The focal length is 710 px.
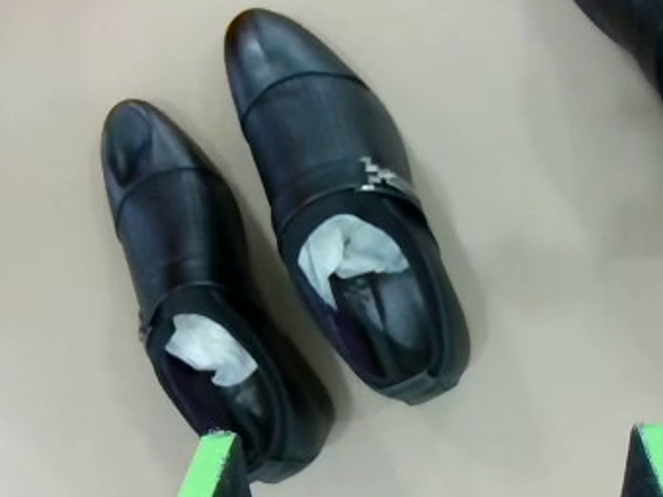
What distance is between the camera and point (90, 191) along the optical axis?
0.521 m

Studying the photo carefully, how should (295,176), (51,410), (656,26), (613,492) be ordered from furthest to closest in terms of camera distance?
1. (51,410)
2. (613,492)
3. (295,176)
4. (656,26)

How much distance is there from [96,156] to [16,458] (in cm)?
26.4

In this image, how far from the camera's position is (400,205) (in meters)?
0.388

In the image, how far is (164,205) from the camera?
1.457 ft

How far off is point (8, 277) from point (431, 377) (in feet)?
1.191

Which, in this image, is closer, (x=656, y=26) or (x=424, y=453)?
(x=656, y=26)

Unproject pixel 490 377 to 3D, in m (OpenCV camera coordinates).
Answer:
(0.103, 0.085, 0.451)

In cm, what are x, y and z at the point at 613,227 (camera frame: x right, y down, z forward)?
(17.9, -1.4, 42.8)

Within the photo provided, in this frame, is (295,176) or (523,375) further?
(523,375)

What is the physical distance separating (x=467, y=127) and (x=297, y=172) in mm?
122

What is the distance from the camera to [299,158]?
406 millimetres

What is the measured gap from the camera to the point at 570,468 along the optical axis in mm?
439

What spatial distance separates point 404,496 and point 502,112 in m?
0.267

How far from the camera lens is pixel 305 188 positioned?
15.36 inches

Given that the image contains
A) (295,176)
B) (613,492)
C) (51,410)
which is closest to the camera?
(295,176)

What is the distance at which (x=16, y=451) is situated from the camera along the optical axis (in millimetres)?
550

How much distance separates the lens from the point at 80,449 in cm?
53.2

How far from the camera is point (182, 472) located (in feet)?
1.669

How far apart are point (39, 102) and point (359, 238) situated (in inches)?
12.16

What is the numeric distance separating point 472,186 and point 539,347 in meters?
0.114

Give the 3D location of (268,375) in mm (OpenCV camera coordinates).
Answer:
(-37, 72, 404)

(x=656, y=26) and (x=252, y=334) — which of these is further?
(x=252, y=334)
